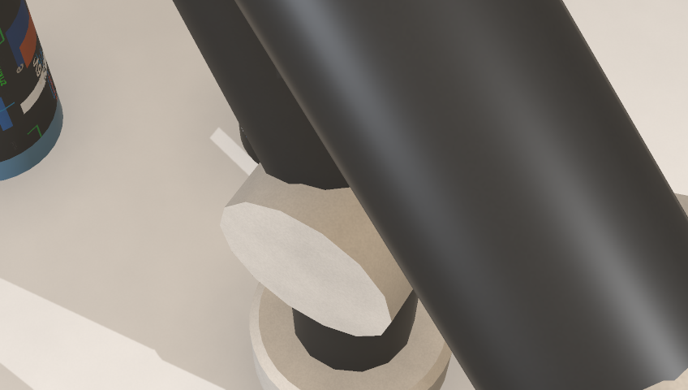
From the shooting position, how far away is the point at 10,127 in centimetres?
49.8

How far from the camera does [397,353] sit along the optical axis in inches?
17.52

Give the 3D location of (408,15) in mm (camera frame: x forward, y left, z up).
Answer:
(176, -10, 29)

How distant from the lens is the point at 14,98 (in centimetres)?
48.6

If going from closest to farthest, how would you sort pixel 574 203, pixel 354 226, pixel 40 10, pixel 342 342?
pixel 574 203 < pixel 354 226 < pixel 342 342 < pixel 40 10

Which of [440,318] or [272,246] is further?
[272,246]

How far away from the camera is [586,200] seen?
18.1cm

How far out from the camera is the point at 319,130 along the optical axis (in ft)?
0.652

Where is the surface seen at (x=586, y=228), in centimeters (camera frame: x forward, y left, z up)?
(18.0, -4.0, -0.6)

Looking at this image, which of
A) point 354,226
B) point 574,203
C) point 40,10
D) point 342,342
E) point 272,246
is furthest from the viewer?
point 40,10

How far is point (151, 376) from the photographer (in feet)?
1.559

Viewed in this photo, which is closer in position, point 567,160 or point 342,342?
point 567,160

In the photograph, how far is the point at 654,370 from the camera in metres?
0.183

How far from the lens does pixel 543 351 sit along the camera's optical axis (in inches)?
7.30

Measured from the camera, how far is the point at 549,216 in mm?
180

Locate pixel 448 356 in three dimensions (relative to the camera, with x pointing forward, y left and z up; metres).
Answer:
(0.448, -0.043, -0.066)

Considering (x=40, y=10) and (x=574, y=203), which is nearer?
(x=574, y=203)

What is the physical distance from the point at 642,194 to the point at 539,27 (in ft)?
0.111

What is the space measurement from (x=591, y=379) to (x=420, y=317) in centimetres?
27.1

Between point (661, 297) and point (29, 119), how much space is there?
1.249 feet

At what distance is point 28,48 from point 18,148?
0.054 m

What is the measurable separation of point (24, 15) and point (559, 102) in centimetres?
34.5

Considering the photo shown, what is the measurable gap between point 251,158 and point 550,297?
1.190 feet
